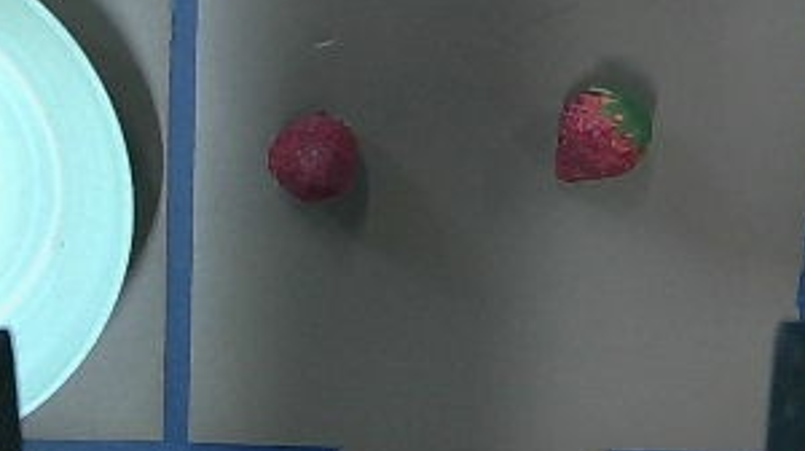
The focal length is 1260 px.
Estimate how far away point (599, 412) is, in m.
0.48
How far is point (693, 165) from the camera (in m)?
0.46
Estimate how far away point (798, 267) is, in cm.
47.0
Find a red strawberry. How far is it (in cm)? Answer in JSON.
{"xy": [605, 127], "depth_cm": 42.8}
